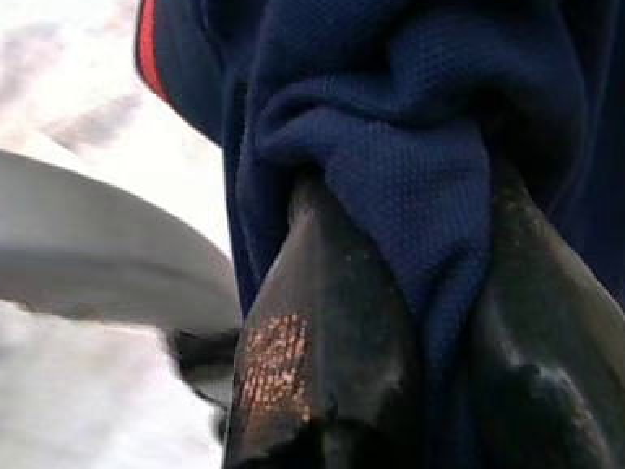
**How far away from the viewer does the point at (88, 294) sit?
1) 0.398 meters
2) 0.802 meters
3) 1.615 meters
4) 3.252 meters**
1)

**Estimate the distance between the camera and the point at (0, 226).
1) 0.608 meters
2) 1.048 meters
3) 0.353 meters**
3)

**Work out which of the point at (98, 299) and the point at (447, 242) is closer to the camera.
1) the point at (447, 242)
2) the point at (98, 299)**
1)

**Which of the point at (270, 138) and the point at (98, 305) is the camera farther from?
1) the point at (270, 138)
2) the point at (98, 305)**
2)

